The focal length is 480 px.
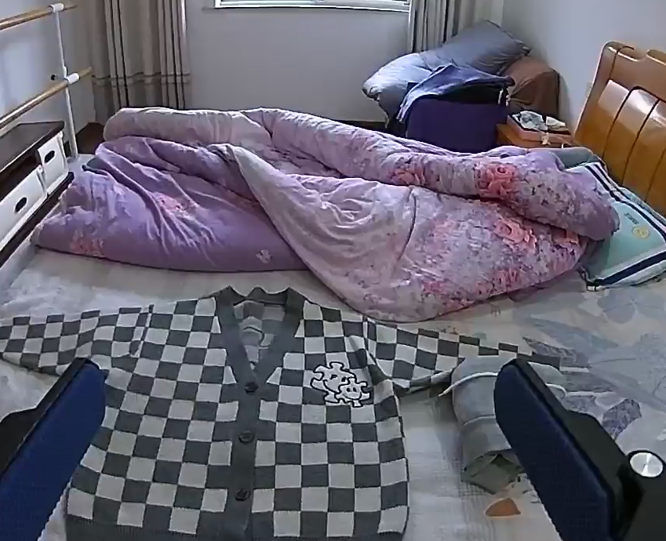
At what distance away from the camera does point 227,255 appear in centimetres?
121.4

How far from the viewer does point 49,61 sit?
2.600 meters

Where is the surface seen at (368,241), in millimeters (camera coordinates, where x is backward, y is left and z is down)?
(-1209, -88, -73)

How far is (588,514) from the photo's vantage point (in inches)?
3.38

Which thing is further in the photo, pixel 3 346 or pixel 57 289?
pixel 57 289

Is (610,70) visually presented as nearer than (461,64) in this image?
Yes

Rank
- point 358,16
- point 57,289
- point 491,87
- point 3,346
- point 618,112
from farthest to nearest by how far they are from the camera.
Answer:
point 358,16
point 491,87
point 618,112
point 57,289
point 3,346

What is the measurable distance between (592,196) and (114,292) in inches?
49.33

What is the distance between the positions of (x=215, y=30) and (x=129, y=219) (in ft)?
7.648

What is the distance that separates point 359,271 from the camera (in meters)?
1.188

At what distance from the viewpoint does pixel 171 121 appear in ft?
5.256

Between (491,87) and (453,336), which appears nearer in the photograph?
(453,336)

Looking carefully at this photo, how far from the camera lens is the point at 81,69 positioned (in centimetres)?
298.6

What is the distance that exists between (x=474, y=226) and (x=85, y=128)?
3.199 meters

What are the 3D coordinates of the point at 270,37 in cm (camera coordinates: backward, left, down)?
(-303.5, 41.8, -159.6)

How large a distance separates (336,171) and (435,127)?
105.7 cm

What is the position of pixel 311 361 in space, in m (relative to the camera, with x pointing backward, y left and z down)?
(-0.991, 0.042, 0.187)

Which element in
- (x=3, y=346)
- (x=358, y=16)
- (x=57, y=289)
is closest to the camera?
(x=3, y=346)

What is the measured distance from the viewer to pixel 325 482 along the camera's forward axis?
2.475ft

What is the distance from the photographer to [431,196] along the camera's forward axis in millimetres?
1299

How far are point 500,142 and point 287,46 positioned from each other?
5.373 ft

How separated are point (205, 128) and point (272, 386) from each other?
3.375 feet

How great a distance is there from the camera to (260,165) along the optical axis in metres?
1.326
